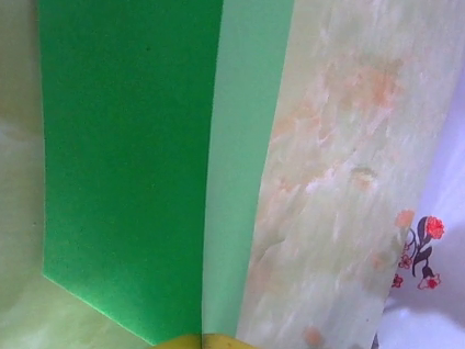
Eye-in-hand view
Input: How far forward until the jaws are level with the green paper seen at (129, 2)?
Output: 1.0 cm
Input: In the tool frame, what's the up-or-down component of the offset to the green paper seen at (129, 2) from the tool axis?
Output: Up by 6.5 cm
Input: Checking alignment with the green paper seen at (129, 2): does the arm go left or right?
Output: Left
